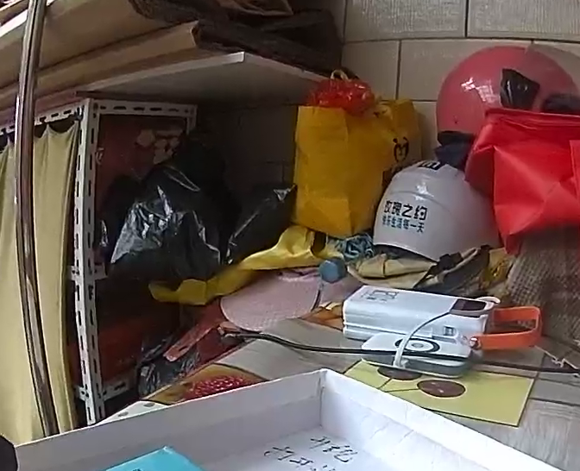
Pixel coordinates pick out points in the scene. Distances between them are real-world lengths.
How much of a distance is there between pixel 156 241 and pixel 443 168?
0.511 metres

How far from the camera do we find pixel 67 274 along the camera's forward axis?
0.987m

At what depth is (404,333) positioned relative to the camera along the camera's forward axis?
1.634 ft

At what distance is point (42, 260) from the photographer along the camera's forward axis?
1.002 meters

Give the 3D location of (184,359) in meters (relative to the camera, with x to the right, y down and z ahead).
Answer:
(-0.194, 0.214, 0.930)

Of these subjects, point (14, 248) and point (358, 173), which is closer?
point (358, 173)

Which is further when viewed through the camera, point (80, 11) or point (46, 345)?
point (46, 345)

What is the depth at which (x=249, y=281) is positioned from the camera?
0.978 metres

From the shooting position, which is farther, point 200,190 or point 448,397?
point 200,190

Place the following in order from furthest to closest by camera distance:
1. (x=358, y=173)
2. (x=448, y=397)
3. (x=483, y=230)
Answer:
1. (x=358, y=173)
2. (x=483, y=230)
3. (x=448, y=397)

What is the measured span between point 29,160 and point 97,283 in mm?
326

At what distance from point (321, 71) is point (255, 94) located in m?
0.152

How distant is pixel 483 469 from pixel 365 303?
11.79 inches

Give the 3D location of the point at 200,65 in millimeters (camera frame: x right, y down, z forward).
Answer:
(-143, -265, 788)

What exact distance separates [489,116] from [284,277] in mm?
440

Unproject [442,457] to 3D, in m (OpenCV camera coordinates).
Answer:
(0.082, 0.120, 0.263)

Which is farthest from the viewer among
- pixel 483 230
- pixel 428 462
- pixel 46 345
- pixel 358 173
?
pixel 46 345

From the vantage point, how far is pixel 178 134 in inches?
45.78

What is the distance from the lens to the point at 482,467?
0.242 meters

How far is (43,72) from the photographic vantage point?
36.03 inches

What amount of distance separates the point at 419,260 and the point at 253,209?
316mm

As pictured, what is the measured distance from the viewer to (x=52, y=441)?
249 mm

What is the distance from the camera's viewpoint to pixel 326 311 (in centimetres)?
62.0
